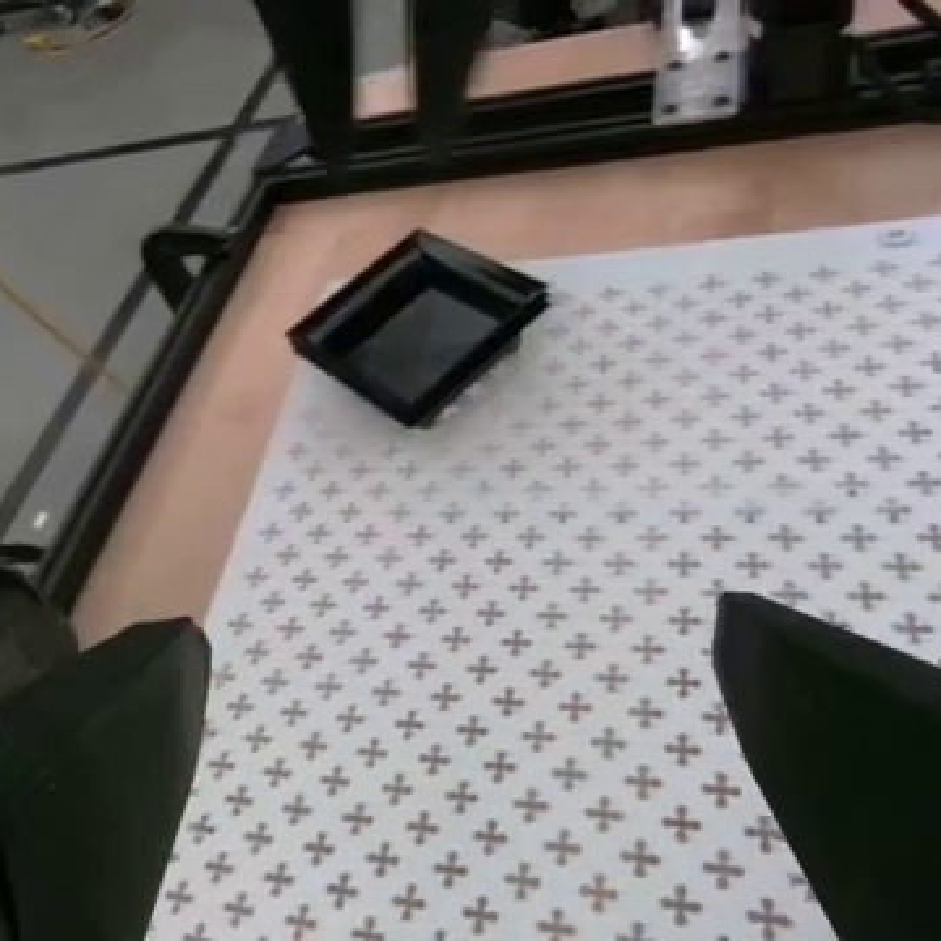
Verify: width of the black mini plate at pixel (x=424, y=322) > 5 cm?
Yes.

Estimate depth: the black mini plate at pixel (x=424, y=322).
28 cm.

